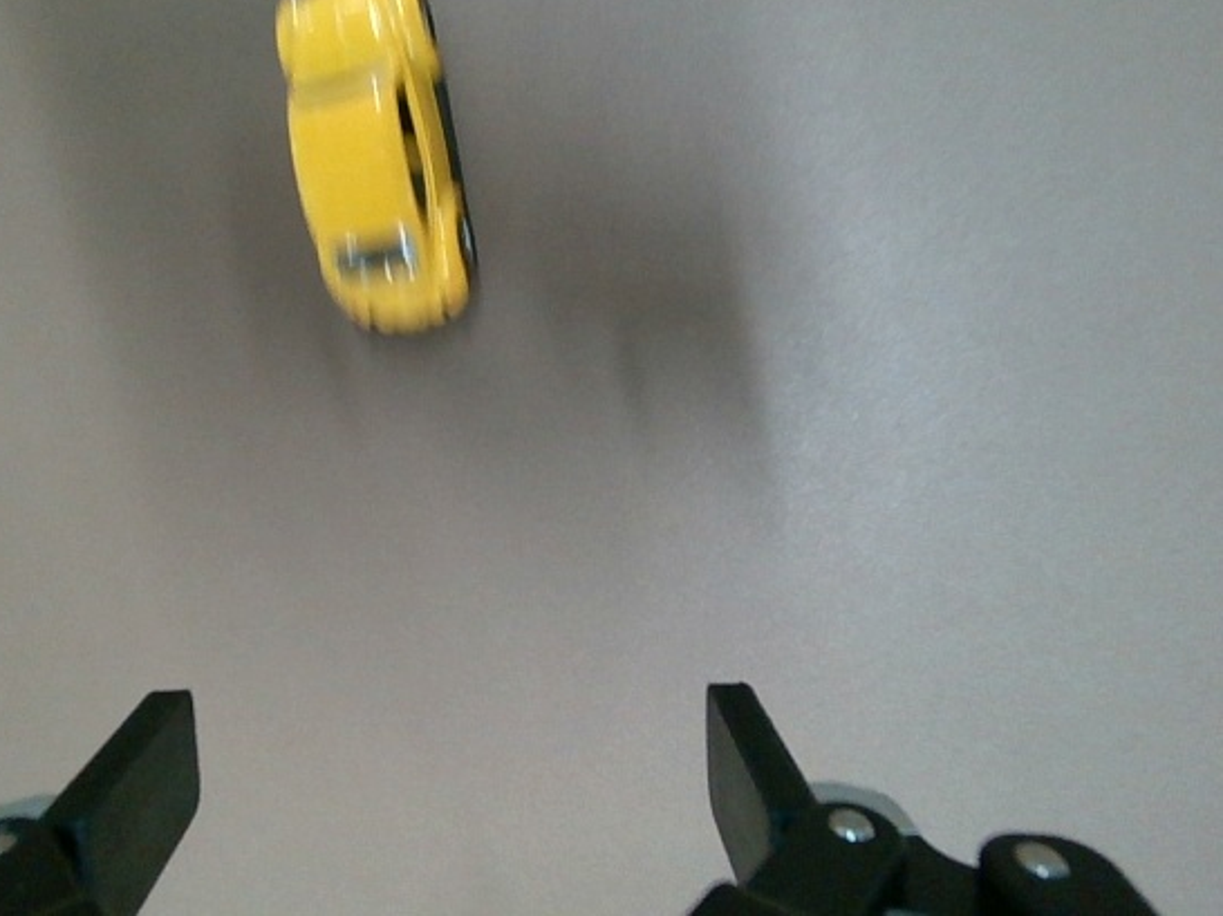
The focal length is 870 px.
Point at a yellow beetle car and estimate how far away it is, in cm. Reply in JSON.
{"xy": [368, 110], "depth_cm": 23.2}
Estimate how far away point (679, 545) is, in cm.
27.2
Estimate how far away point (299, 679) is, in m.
0.311
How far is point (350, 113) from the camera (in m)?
0.233
